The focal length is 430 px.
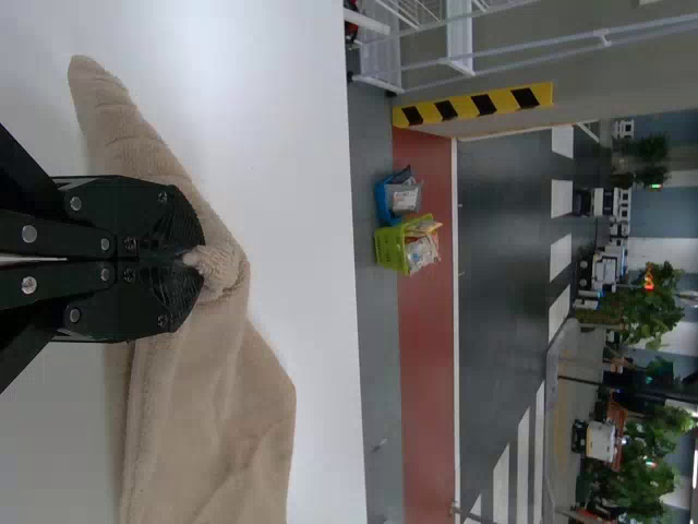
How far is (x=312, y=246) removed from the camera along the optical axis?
56.8 centimetres

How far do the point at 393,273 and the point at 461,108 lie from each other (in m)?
0.929

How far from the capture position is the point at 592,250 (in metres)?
10.112

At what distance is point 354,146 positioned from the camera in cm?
205.0

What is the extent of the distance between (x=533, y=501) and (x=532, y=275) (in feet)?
10.493

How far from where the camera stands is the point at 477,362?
367.3 centimetres

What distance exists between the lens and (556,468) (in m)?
7.051

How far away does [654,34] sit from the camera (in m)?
1.524

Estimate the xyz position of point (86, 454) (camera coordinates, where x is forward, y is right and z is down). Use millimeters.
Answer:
(349, -215, 162)

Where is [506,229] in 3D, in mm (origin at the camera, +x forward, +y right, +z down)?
(4242, 1570, -278)

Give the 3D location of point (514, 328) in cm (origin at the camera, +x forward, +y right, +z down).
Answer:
(462.7, 179.7, 76.1)

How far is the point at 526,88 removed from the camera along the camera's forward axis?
1.897 m

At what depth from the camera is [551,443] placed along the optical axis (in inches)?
258.74

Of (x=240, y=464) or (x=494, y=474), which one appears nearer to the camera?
(x=240, y=464)

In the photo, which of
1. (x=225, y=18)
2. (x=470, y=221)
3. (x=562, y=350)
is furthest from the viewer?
(x=562, y=350)

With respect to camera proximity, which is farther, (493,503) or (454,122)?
(493,503)

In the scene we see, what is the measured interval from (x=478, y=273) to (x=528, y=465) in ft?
11.240

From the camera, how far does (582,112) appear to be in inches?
85.14

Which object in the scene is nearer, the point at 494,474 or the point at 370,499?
the point at 370,499

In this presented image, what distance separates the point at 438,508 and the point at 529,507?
3446 mm

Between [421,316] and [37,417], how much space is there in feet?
8.253

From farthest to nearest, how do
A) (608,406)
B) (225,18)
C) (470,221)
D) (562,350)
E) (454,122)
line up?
(608,406) → (562,350) → (470,221) → (454,122) → (225,18)

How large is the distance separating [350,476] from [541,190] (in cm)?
554.9
